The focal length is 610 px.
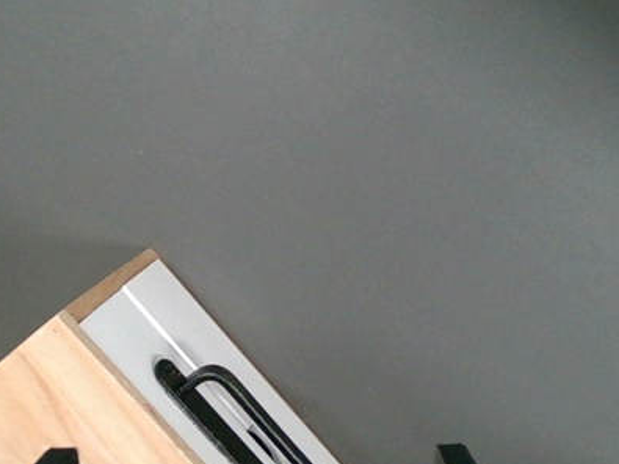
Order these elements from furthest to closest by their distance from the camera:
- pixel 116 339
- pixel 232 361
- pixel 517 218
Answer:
pixel 517 218 > pixel 232 361 > pixel 116 339

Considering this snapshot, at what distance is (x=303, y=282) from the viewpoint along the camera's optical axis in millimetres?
555

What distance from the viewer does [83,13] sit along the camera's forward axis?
0.51 meters

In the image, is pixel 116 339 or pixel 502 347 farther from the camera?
pixel 502 347

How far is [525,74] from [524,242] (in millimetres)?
145

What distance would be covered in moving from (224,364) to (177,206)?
15.0 cm

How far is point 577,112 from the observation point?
1.720ft

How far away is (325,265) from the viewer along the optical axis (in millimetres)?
552

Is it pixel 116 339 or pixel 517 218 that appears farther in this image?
pixel 517 218

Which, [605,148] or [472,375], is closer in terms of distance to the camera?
[605,148]

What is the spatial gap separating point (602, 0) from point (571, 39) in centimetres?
3.8

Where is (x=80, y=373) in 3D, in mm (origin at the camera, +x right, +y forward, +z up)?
(-129, 336, -80)

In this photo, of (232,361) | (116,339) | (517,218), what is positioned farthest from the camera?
(517,218)

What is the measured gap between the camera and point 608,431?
1.905ft

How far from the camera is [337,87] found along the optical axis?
1.713ft

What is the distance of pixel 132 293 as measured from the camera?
0.45 m

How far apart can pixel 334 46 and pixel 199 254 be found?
0.711ft

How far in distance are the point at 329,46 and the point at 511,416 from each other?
0.38 metres

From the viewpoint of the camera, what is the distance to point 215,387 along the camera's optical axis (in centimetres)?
41.2

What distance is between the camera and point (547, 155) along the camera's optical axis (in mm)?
531

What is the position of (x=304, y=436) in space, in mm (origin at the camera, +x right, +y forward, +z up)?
(-4, 537, -183)

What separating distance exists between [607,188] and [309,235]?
0.868 feet

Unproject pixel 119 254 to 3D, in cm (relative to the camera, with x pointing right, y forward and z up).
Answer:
(-17.4, 55.2, -2.1)
